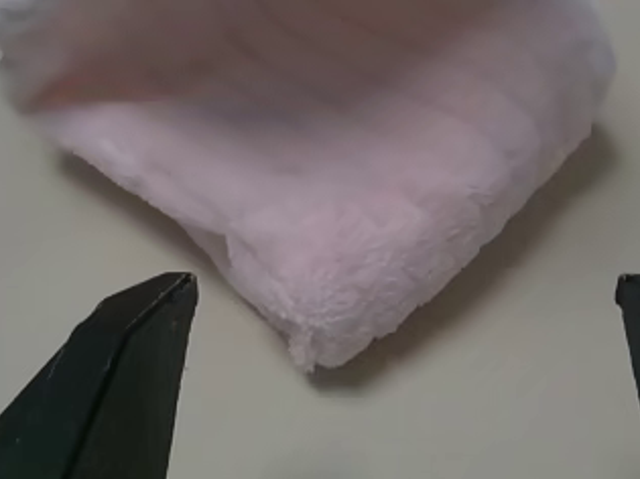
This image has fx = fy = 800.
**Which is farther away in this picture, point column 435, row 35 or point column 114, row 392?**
Point column 435, row 35

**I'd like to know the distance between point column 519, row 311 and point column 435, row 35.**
83 mm

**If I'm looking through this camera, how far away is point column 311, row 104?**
221 mm

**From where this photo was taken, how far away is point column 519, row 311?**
206 mm

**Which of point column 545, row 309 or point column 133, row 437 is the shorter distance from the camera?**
Point column 133, row 437

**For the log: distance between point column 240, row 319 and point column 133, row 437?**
107 mm

